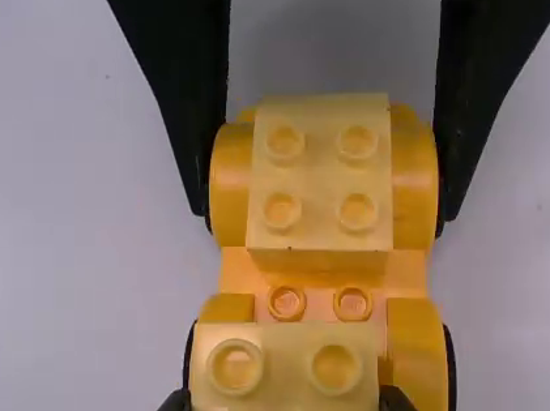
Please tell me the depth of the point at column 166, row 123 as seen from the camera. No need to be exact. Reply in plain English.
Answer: Around 0.12 m.
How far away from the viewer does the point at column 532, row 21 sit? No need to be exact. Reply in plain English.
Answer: Roughly 0.10 m from the viewpoint.
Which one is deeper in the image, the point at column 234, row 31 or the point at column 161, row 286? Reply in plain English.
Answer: Probably the point at column 234, row 31.
